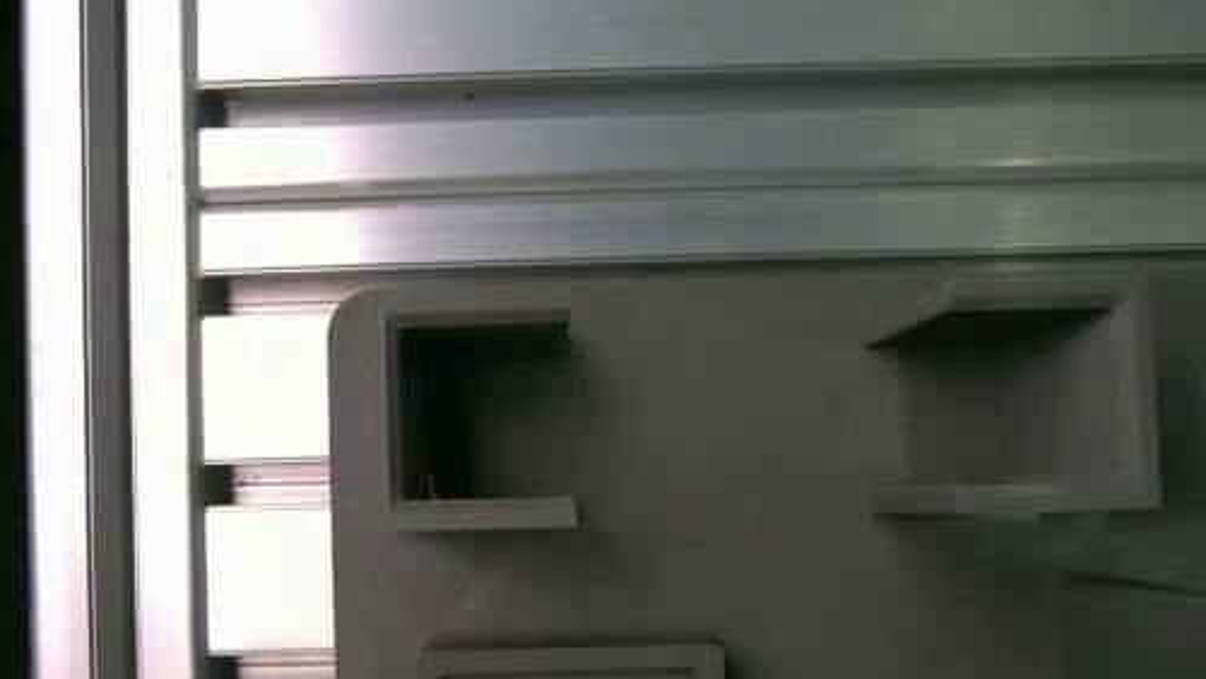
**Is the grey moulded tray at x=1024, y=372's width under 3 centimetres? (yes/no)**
No

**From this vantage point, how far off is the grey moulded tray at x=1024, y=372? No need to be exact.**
18 centimetres

